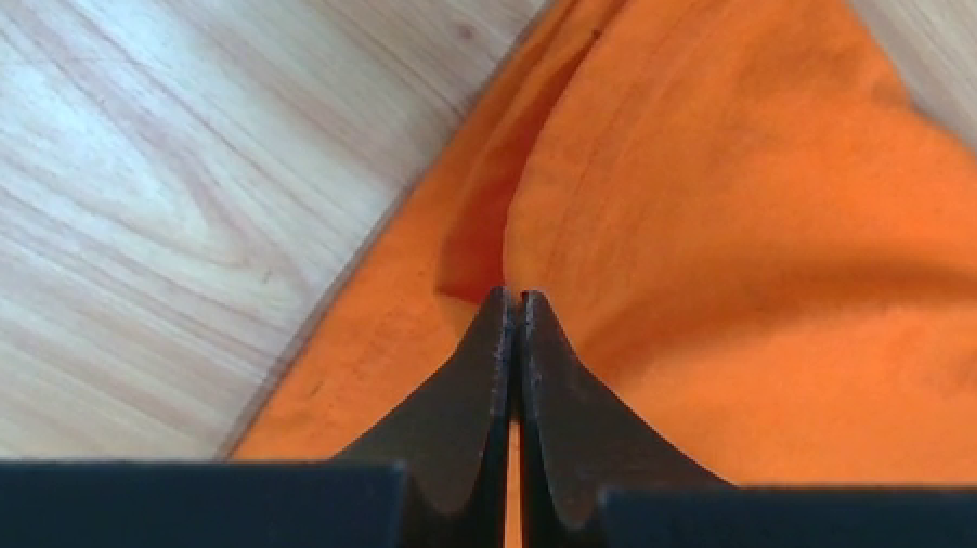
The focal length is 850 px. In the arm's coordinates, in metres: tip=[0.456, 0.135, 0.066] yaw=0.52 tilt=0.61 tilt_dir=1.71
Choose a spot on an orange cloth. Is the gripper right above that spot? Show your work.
Orange cloth: at (798, 276)
Spot straight below the gripper: (465, 238)
Offset right in the image: about 0.085 m
Offset up in the image: about -0.016 m
Image right, in the arm's axes = (cos(yaw), sin(yaw)) = (cos(0.52), sin(0.52)) = (0.868, 0.497)
Image up, in the arm's axes = (-sin(yaw), cos(yaw)) = (-0.497, 0.868)
Move = offset right * image right + offset up * image up = 0.085 * (0.868, 0.497) + (-0.016) * (-0.497, 0.868) = (0.082, 0.028) m
Goal = tip + move = (0.456, 0.135) + (0.082, 0.028) = (0.538, 0.163) m
Length of the move = sqrt(0.082^2 + 0.028^2) = 0.087 m
Lined up (within 0.02 m)? 0.087 >= 0.02, so no
